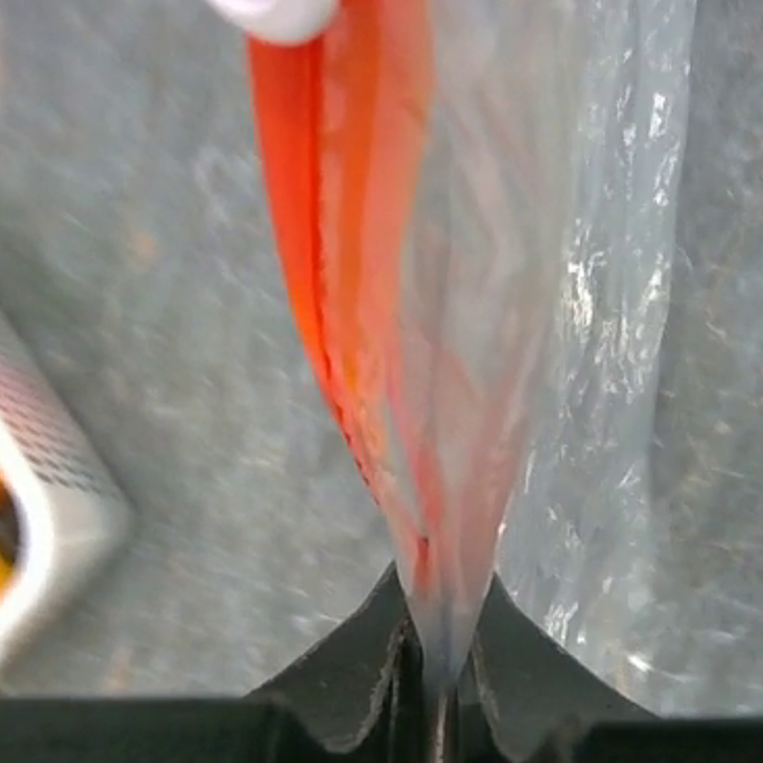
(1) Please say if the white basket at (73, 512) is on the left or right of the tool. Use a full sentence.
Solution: For alignment with the white basket at (73, 512), the direction of travel is left.
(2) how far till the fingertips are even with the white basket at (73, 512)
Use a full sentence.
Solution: The white basket at (73, 512) lies ahead of the gripper tips, along the gripper axis, by 5.4 inches.
